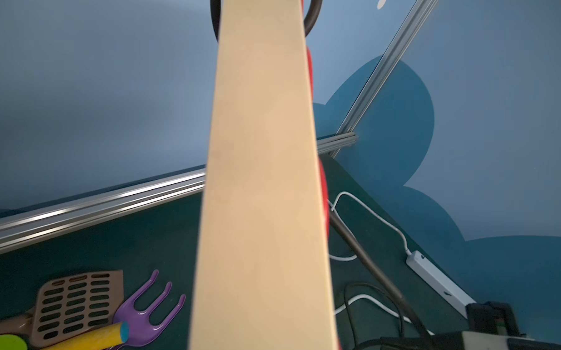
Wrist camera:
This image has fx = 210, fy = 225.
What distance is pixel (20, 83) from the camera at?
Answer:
Somewhere near 20.2 centimeters.
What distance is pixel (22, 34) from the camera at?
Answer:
Somewhere near 18.6 centimeters.
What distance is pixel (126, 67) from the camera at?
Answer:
Somewhere near 25.5 centimeters.
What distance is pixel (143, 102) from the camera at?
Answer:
Somewhere near 29.3 centimeters.
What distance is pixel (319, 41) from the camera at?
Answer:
Somewhere near 42.6 centimeters.
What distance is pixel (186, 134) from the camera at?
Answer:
Somewhere near 37.5 centimeters.
